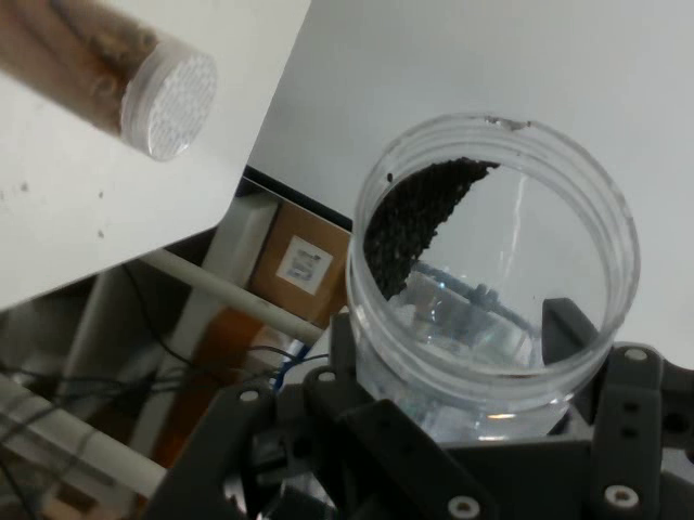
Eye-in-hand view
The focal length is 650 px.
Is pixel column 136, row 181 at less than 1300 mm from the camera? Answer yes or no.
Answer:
yes
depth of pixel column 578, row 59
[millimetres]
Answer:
935 mm
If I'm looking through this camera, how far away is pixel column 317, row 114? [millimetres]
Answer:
1120 mm
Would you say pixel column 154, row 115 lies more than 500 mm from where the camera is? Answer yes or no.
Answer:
no
